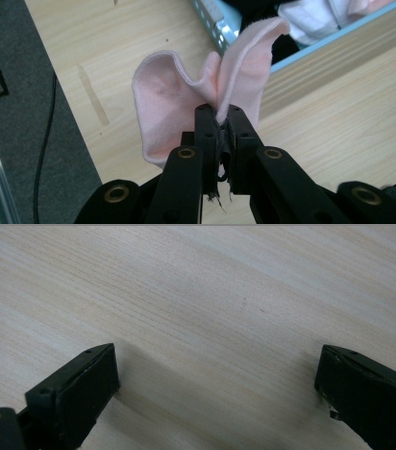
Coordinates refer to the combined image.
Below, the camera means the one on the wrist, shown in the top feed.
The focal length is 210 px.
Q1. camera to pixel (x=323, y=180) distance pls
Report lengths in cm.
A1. 25.5

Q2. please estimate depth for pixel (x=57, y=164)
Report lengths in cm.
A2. 85.8

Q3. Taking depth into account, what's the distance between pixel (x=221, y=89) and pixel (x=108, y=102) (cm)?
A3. 20.5

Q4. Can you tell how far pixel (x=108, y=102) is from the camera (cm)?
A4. 26.3

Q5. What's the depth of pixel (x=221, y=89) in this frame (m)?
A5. 0.100

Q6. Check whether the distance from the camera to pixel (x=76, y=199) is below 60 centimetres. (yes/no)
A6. no

